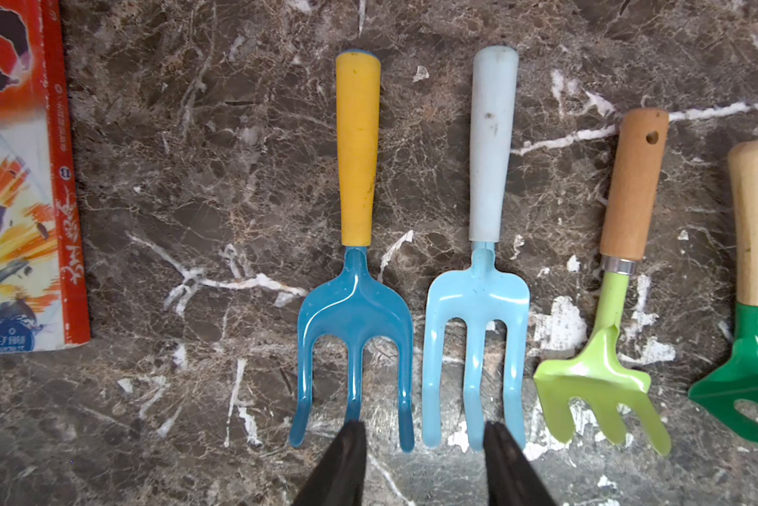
[INFO] the light blue fork located at x=480, y=296 side relative to gripper (left/right): Right.
